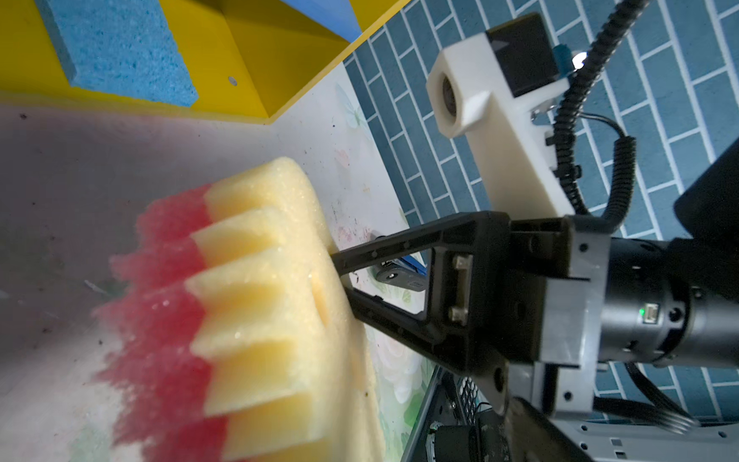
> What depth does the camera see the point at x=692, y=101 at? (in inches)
About 17.4 inches.
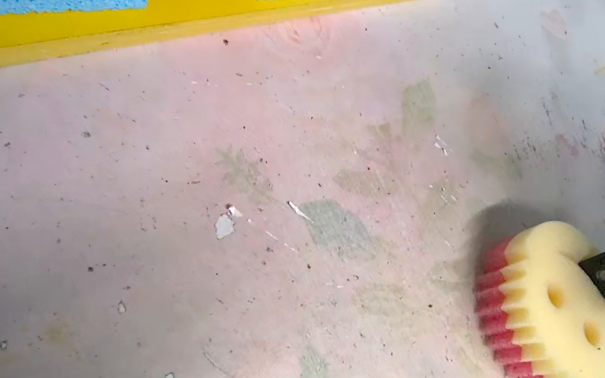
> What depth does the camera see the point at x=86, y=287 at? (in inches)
About 8.4 inches.
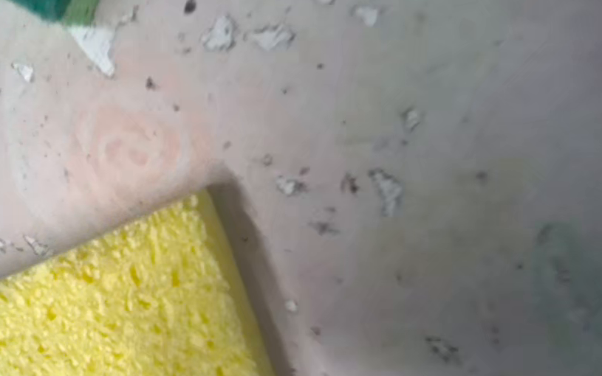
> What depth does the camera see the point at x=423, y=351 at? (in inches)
About 5.0 inches.
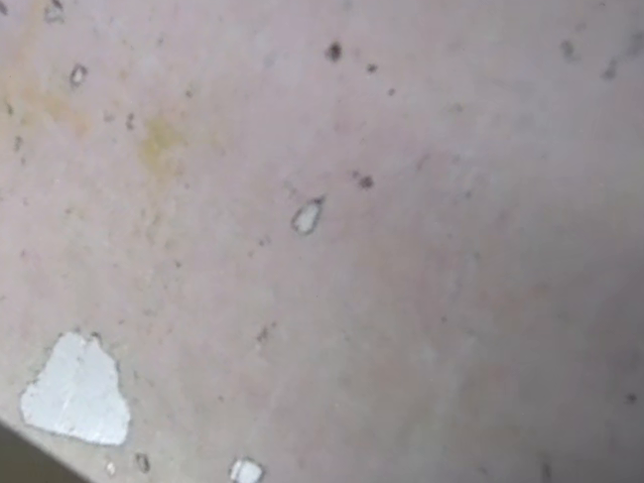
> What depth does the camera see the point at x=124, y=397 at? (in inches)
About 4.0 inches.
